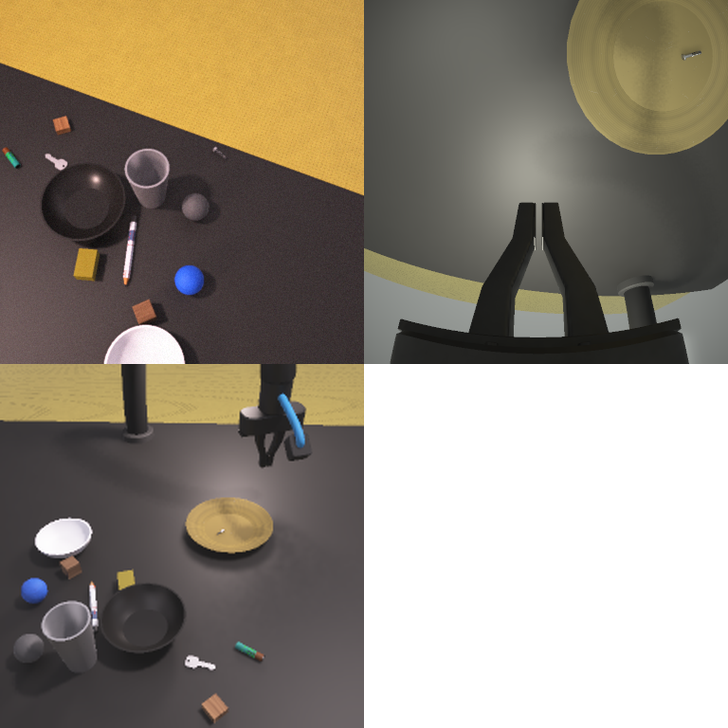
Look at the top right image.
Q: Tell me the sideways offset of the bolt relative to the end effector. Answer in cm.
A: Right 12.5 cm.
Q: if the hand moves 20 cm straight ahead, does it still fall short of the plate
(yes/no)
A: No.
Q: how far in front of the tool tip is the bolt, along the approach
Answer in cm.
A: 7.0 cm.
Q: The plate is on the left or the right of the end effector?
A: Right.
